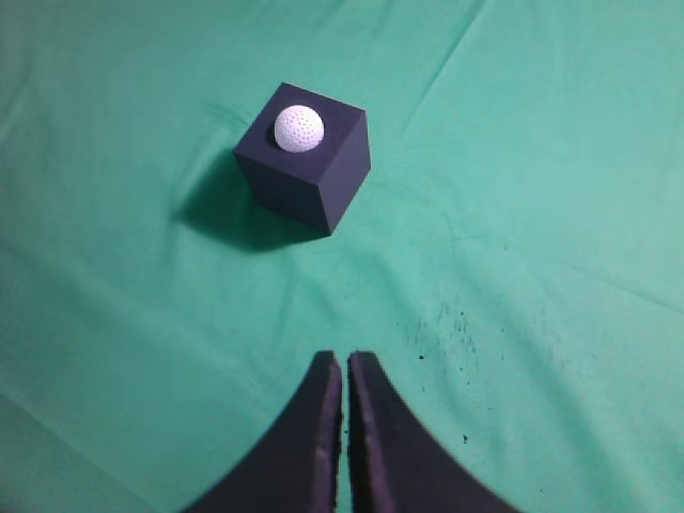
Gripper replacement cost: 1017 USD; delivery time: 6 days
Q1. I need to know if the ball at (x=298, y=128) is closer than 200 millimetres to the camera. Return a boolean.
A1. false

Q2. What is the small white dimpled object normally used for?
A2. Playing golf

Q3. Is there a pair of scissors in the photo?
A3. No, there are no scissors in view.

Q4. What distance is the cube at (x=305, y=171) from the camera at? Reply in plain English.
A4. 399 millimetres.

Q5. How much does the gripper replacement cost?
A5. 1017 USD

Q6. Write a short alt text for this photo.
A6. A dimpled white ball sits on a dark cube on a wrinkled green cloth.

